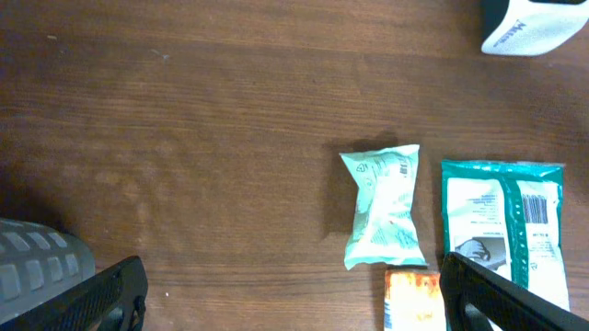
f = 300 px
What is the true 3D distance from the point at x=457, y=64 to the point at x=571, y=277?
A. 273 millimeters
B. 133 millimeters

A

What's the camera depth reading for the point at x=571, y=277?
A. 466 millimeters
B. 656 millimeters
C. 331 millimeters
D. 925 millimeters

C

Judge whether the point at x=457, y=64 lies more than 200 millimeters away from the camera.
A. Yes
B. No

A

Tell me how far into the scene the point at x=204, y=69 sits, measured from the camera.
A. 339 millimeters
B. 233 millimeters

A

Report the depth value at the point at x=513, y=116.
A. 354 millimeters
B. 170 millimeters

A

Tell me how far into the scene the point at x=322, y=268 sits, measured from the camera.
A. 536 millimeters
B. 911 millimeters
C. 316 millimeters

C

